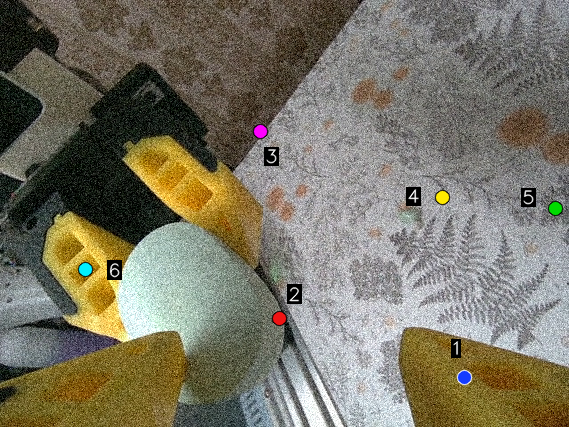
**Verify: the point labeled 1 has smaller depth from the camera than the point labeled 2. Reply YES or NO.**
YES

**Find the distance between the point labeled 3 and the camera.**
0.713 m

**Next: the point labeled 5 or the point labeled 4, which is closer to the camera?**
the point labeled 5

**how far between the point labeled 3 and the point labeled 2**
0.639 m

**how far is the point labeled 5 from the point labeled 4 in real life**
0.095 m

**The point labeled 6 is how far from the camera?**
0.128 m

